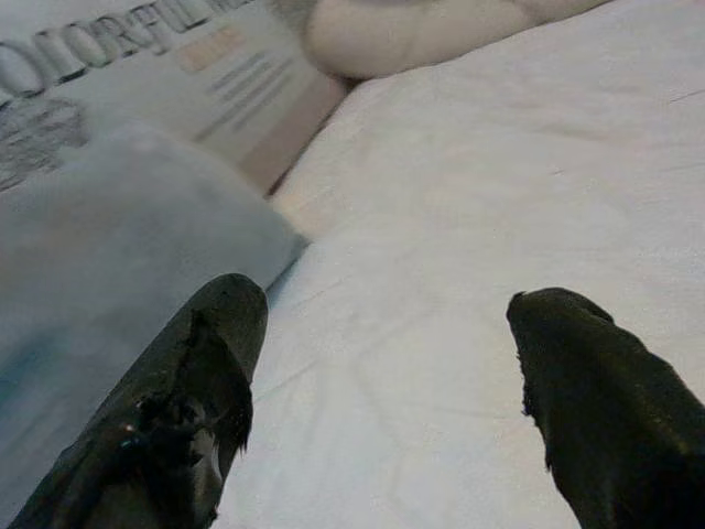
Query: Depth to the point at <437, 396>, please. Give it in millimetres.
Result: 318 mm
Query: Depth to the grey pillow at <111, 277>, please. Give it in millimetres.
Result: 334 mm
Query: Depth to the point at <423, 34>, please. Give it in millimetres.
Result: 994 mm
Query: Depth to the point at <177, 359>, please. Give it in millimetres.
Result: 68 mm
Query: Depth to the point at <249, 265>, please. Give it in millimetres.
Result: 445 mm
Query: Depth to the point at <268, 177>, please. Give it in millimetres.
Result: 732 mm
